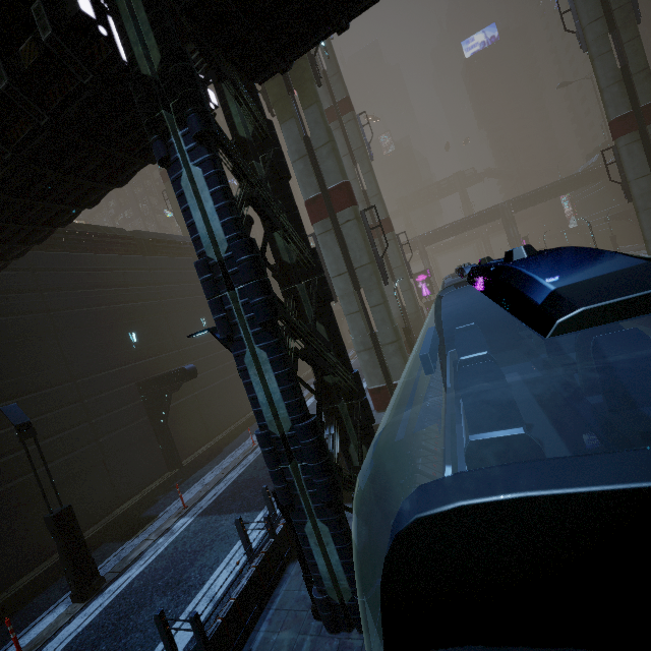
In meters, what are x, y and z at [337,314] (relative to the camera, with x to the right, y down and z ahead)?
(1.59, -1.45, 44.12)

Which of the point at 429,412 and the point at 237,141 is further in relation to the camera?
the point at 429,412

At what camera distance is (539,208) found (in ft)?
254

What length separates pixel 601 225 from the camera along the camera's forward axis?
5184cm

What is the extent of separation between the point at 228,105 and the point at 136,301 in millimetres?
14124

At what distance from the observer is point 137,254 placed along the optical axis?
779 inches

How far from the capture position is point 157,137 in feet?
16.9

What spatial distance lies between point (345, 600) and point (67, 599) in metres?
8.92

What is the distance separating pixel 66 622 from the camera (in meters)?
8.16

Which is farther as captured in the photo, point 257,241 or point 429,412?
point 257,241

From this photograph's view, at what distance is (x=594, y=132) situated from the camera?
73.5 metres

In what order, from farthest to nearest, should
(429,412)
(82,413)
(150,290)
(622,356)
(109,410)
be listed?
(150,290)
(109,410)
(82,413)
(429,412)
(622,356)

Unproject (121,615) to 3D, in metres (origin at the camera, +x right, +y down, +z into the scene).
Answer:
(-4.84, 6.89, 7.72)

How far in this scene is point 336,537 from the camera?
5.26m

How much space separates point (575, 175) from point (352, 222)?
165 feet

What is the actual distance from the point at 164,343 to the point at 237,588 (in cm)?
1557

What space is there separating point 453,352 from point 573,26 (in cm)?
10108

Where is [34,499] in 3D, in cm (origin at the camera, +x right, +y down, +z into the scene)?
(-1084, 649, 1211)

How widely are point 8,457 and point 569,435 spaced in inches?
655

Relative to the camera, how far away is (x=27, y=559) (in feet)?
37.8

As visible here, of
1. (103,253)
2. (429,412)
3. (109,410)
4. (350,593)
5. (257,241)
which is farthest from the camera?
(257,241)

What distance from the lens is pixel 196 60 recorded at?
22.6ft

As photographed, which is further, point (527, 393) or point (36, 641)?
point (36, 641)
